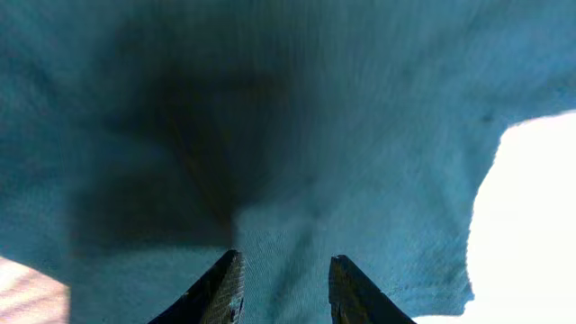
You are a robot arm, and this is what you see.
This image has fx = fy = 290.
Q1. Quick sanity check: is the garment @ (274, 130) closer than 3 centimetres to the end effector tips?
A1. nope

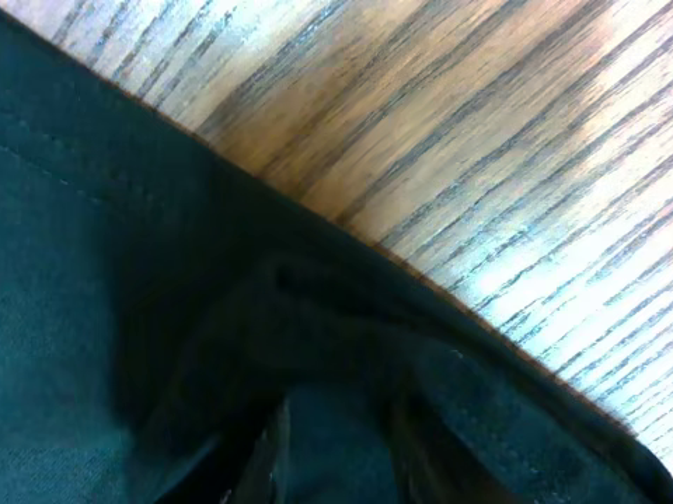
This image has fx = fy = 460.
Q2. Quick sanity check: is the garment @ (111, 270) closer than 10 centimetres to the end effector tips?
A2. yep

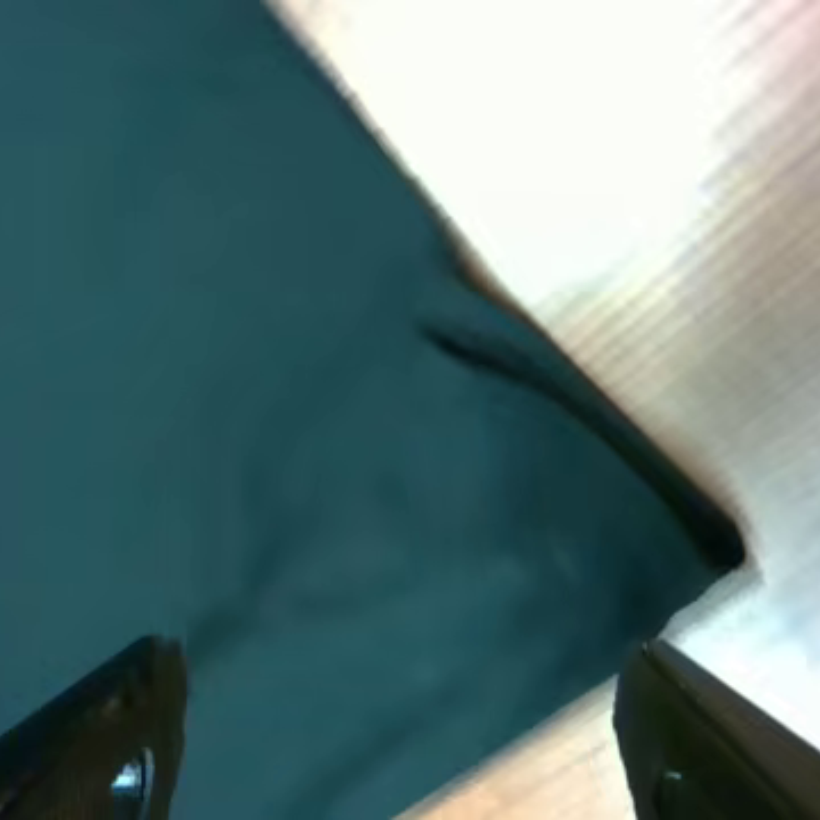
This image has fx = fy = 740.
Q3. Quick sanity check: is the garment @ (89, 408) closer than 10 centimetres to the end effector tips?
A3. nope

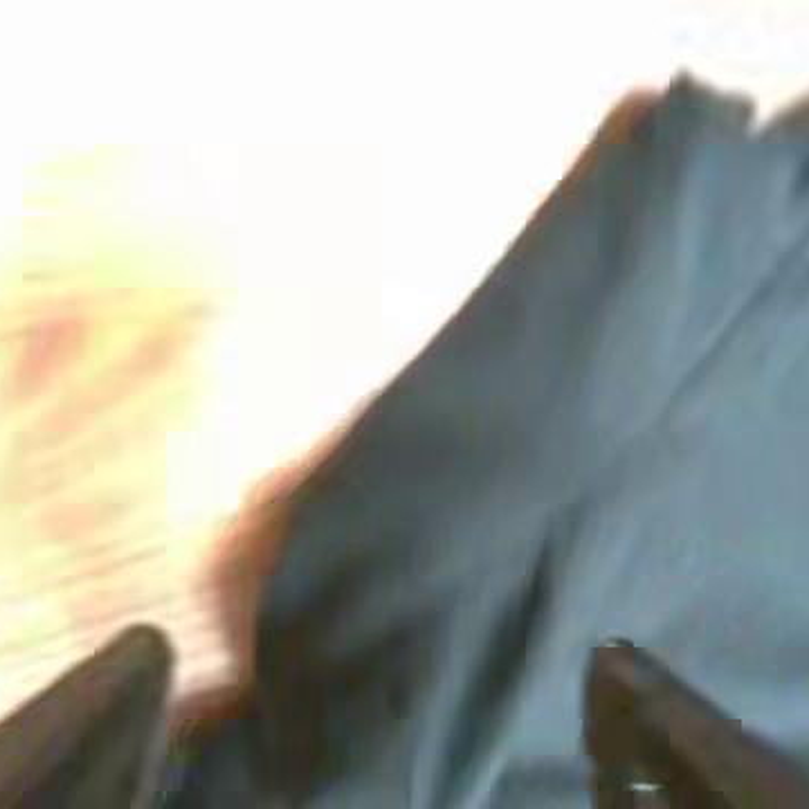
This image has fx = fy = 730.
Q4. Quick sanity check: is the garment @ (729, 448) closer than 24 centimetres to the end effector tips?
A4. yep

